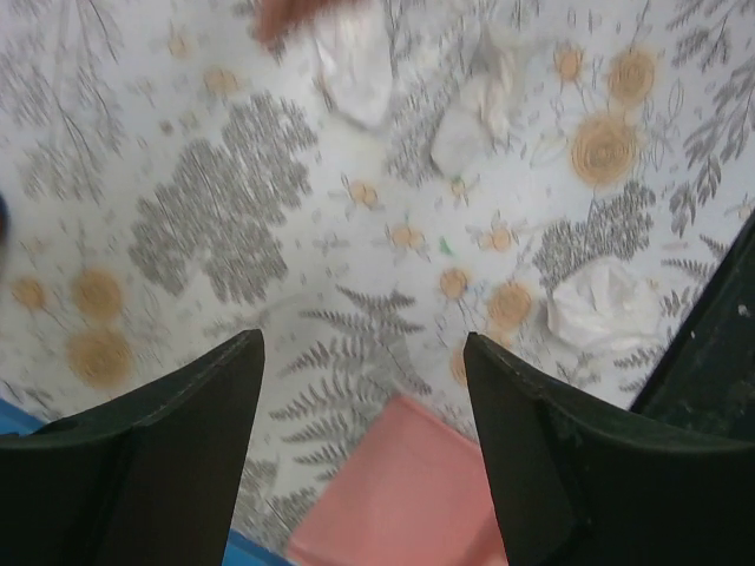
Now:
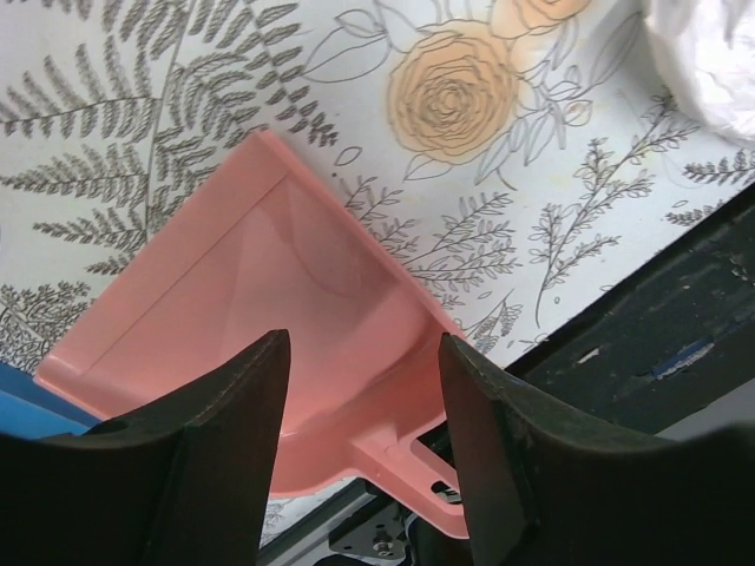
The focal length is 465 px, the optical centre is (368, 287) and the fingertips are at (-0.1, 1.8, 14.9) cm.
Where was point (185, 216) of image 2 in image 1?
[365, 444]
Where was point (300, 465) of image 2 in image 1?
out of view
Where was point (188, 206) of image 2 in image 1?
[366, 438]
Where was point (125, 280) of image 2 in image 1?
[335, 485]
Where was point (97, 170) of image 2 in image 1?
[325, 427]
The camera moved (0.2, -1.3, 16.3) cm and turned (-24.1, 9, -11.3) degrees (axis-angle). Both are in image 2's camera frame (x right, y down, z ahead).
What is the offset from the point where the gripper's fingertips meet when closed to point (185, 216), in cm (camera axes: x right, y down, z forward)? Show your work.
Match in image 1: (365, 444)
Lens distortion: small
Without the rotation = (365, 444) rotated by (24.1, -9, 11.3) degrees = (282, 234)
Parallax in x = 282 - 185 = 97 px
Pixels from centre = 282 - 368 = -86 px
Depth = (focal length · move right - pixels from centre · move ahead) / parallax = (465 · 0.2 - (-86) · 16.3) / 97 = (93 - (-1401.8)) / 97 = 1494.8 / 97 = 15.4 cm
Right of the camera = (x - centre x) · depth / focal length = (185 - 368) · 15.4 / 465 = -6.1 cm
Down from the camera = (y - centre y) · depth / focal length = (216 - 287) · 15.4 / 465 = -2.4 cm
Offset = (right, down, depth) - fingertips = (-6.1, -2.4, 15.4) - (-0.1, 1.8, 14.9) = (-6.0, -4.2, 0.5) cm
Would the fingertips close on that exact spot? no
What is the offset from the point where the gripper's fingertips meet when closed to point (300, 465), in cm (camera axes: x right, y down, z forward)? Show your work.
Match in image 1: out of view, so can't triangulate
Estimated depth ≈ 22.8 cm
Right of the camera = (x - centre x) · depth / focal length = (300 - 368) · 22.8 / 465 = -3.3 cm
Down from the camera = (y - centre y) · depth / focal length = (465 - 287) · 22.8 / 465 = 8.7 cm
Offset = (right, down, depth) - fingertips = (-3.3, 8.7, 22.8) - (-0.1, 1.8, 14.9) = (-3.2, 6.9, 7.9) cm
Would the fingertips close on that exact spot? no
